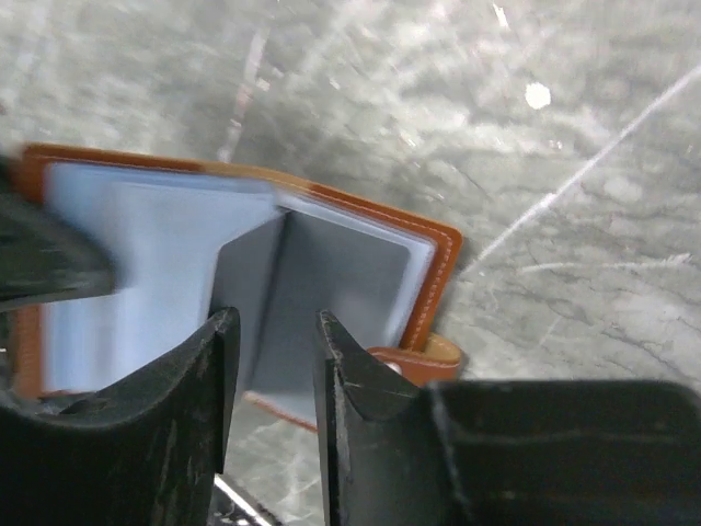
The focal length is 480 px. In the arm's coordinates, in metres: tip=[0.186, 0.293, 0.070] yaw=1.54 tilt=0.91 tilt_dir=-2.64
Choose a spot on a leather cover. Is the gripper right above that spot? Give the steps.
Leather cover: pixel (434, 364)
Spot straight below the gripper: (340, 297)
Offset right in the picture ~ 0.036 m
Offset up in the picture ~ -0.022 m
Picture right, in the arm's axes = (cos(yaw), sin(yaw)) = (cos(1.54), sin(1.54)) = (0.031, 1.000)
Picture up, in the arm's axes = (-sin(yaw), cos(yaw)) = (-1.000, 0.031)
Move = offset right * picture right + offset up * picture up = 0.036 * (0.031, 1.000) + (-0.022) * (-1.000, 0.031) = (0.023, 0.035) m
Target = tip + move = (0.186, 0.293) + (0.023, 0.035) = (0.209, 0.328) m
Length of the move = sqrt(0.023**2 + 0.035**2) = 0.042 m
Lined up (within 0.02 m)? 0.042 >= 0.02, so no
